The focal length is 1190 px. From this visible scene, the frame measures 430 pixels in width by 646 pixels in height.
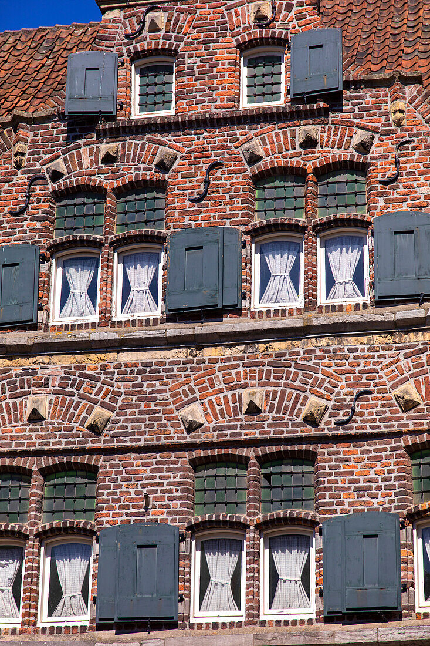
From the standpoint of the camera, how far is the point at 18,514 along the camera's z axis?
55.2ft

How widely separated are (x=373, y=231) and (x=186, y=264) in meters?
2.75

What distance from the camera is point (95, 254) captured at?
59.7 feet

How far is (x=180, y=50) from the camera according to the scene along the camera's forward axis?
61.7 ft

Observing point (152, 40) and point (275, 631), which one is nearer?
point (275, 631)

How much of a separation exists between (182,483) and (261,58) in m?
6.97

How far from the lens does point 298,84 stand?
1811 centimetres

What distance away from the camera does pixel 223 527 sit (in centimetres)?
1619

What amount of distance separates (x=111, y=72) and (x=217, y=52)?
1.71 m

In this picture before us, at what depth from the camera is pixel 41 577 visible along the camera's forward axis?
1645cm

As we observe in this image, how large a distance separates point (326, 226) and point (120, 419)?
13.4ft

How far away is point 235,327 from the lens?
55.1 ft

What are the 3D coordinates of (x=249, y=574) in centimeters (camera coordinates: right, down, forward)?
(45, 333, 1574)

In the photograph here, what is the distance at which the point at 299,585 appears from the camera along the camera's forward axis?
15812mm

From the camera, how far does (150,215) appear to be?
59.2 feet

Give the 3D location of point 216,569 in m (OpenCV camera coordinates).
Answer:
(0.02, 3.34, 16.11)

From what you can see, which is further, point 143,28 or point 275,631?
point 143,28

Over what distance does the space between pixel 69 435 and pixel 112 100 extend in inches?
213

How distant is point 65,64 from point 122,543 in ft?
27.4

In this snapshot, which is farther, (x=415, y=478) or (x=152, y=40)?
(x=152, y=40)

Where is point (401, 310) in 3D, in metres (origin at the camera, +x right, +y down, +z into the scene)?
(2.58, -0.17, 16.47)
